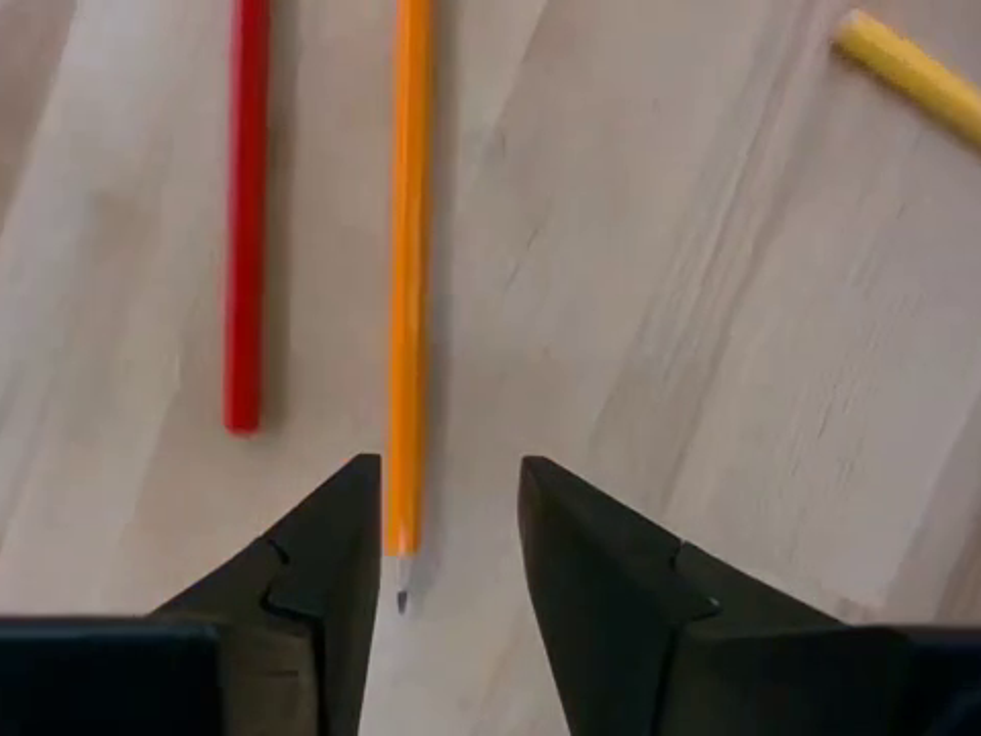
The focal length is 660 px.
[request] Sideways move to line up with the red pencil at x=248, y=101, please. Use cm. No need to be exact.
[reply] Best guess: 4 cm to the left.
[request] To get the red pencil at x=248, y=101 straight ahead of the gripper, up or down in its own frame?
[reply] To aim directly at the red pencil at x=248, y=101, the end effector must shift, in its own frame, up.
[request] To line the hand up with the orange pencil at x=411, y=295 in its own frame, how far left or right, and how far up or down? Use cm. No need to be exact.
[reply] Shift 1 cm to the left and 2 cm up.
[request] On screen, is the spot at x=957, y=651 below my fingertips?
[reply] Yes.
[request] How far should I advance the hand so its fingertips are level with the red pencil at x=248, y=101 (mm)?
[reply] Something like 46 mm.
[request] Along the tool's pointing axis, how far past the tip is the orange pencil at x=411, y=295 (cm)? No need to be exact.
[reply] Still 4 cm.
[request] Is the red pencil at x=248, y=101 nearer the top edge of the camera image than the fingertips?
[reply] Yes.
